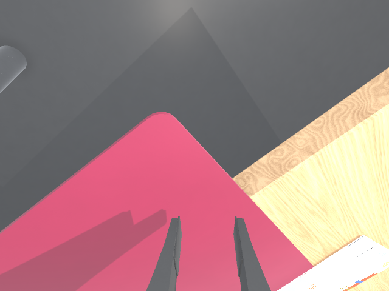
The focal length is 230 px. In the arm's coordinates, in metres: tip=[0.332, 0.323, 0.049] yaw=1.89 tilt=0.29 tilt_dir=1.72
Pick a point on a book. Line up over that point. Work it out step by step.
Book: pixel (344, 268)
Going straight down, the gripper lands at: (192, 181)
Error right in the picture: about 0.171 m
Error up in the picture: about -0.186 m
Picture right, in the arm's axes = (cos(yaw), sin(yaw)) = (cos(1.89), sin(1.89)) = (-0.314, 0.949)
Picture up, in the arm's axes = (-sin(yaw), cos(yaw)) = (-0.949, -0.314)
Move = error right * picture right + error up * picture up = 0.171 * (-0.314, 0.949) + (-0.186) * (-0.949, -0.314) = (0.123, 0.221) m
Target = tip + move = (0.332, 0.323) + (0.123, 0.221) = (0.455, 0.544) m
Length of the move = sqrt(0.123^2 + 0.221^2) = 0.253 m
Already lined up (within 0.02 m)? 0.253 >= 0.02, so no
